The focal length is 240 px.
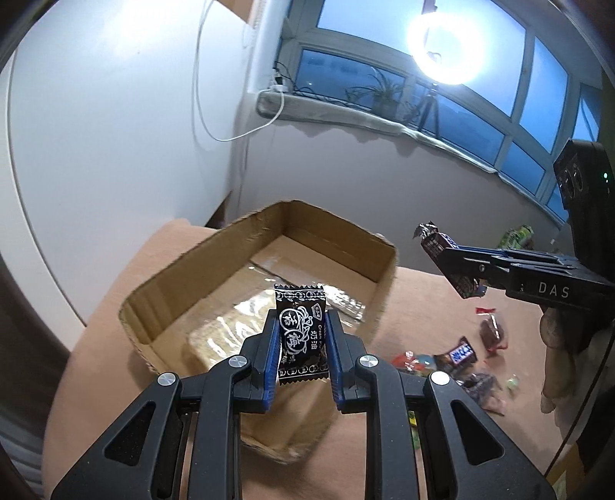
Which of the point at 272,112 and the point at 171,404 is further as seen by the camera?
the point at 272,112

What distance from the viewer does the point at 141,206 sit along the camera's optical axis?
27.0cm

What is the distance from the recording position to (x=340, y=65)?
3.268 ft

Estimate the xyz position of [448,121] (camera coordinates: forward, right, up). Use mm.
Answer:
(1130, 935, 874)

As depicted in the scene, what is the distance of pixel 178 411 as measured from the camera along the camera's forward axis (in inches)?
2.18

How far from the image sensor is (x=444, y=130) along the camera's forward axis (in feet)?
3.841

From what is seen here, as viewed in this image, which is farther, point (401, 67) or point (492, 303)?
point (401, 67)

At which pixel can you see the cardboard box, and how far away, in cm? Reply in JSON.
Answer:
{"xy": [200, 264], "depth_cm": 22.0}

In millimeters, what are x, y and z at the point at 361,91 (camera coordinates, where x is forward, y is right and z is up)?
(917, 284, 801)

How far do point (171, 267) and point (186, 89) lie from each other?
0.298 metres

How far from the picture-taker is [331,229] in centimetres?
31.1

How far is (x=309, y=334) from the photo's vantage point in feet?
0.359

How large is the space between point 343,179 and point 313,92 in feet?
2.714

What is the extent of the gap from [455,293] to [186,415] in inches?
15.83

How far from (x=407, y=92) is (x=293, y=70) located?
2.189 ft

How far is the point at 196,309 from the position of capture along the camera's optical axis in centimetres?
22.2

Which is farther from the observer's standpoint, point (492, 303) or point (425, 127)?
point (425, 127)

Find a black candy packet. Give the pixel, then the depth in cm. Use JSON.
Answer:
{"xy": [301, 334], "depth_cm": 10.8}

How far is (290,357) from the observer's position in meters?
0.106
